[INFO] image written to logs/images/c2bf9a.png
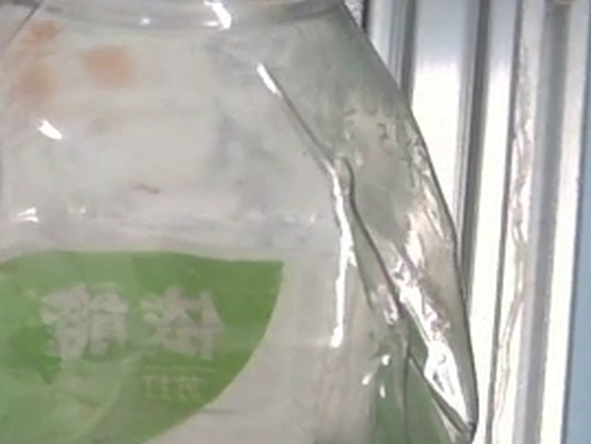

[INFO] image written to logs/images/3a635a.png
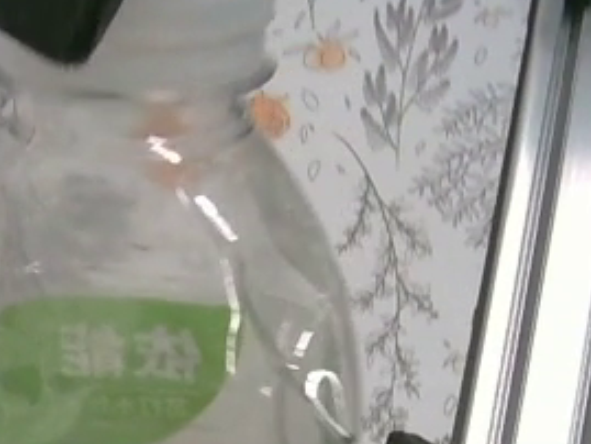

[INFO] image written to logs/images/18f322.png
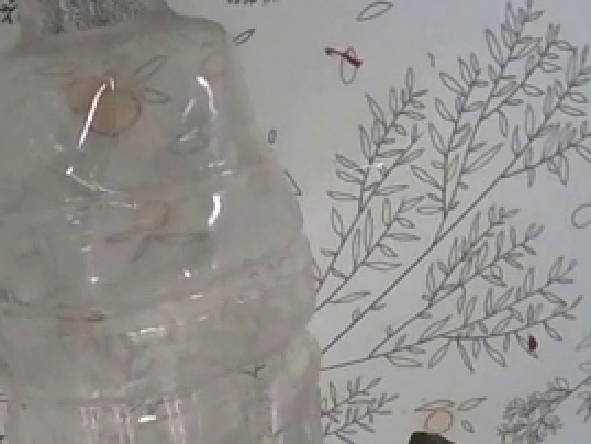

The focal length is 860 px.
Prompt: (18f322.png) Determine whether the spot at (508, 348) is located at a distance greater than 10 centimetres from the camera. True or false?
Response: True.

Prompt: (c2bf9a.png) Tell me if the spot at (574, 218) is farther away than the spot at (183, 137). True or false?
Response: True.

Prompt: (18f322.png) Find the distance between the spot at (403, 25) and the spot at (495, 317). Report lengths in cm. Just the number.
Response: 7.7

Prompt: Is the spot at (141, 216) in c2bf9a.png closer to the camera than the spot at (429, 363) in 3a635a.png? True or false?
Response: True.

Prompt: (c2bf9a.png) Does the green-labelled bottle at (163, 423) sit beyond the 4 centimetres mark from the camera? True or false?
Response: True.

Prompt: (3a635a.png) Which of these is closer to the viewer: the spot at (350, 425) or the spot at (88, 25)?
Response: spot at (88, 25)

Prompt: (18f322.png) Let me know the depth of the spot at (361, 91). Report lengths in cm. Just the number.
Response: 20.0

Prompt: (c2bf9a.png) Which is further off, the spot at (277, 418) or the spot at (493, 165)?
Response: spot at (493, 165)

